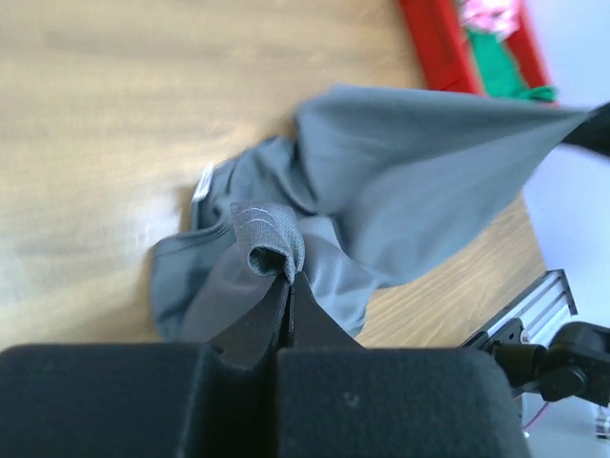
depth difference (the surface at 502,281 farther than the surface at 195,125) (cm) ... 26.3
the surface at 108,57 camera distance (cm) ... 29.8
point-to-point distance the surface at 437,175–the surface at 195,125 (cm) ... 21.1
